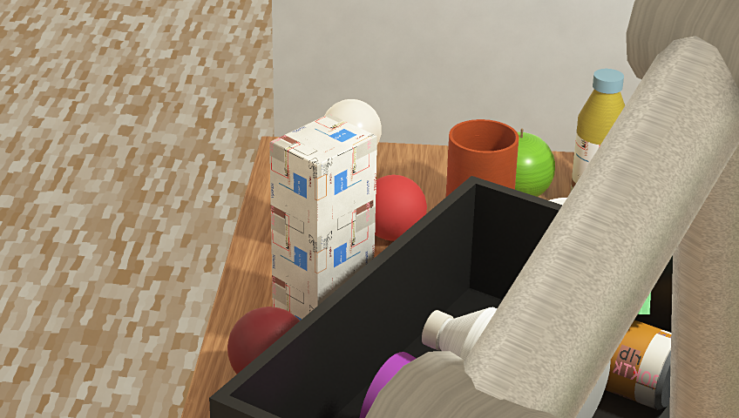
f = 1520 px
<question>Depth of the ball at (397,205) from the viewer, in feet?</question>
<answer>Around 5 ft</answer>
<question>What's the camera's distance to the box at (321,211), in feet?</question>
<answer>Around 4 ft</answer>
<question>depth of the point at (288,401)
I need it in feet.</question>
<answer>Around 4 ft</answer>
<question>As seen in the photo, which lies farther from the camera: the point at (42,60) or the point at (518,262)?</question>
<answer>The point at (42,60)</answer>
